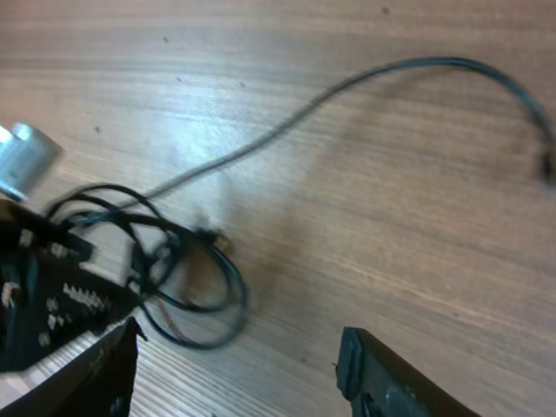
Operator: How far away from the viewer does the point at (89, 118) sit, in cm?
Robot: 43.6 centimeters
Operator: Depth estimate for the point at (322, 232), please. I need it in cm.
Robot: 32.5 centimeters
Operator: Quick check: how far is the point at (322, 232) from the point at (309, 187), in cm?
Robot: 4.1 centimeters
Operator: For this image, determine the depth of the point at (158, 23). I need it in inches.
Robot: 16.4 inches
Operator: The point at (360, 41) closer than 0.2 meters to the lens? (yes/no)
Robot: No
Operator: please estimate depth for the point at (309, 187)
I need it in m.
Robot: 0.334 meters
